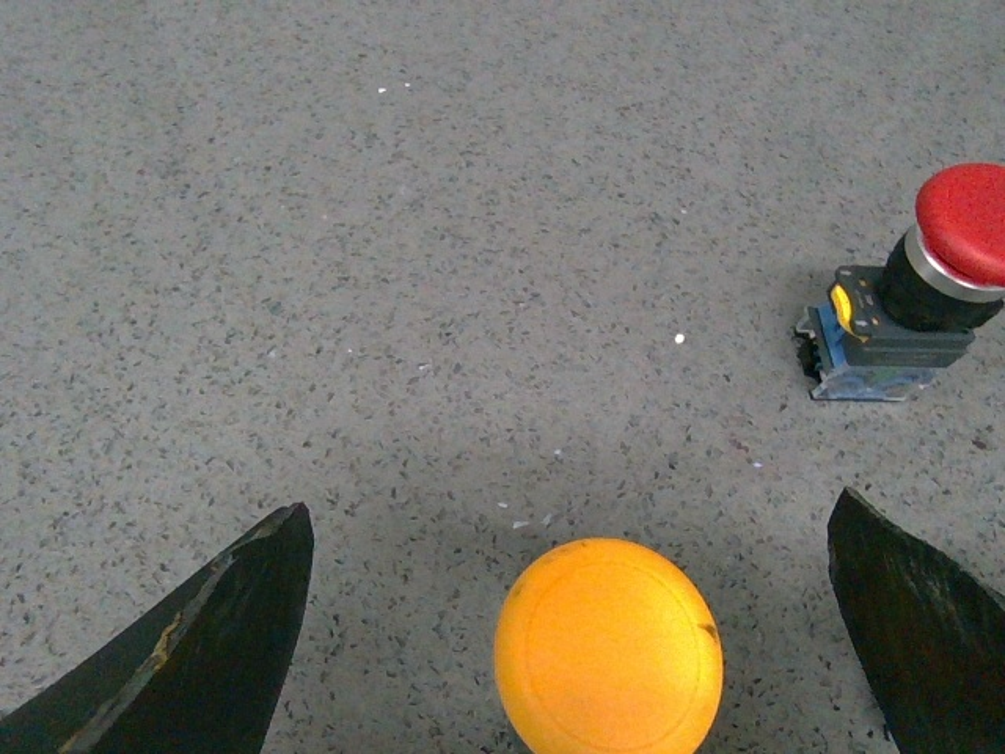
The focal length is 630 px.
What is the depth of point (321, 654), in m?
0.166
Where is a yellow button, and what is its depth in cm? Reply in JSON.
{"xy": [611, 644], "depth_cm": 9.7}
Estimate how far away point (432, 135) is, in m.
0.266
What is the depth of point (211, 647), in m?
0.071
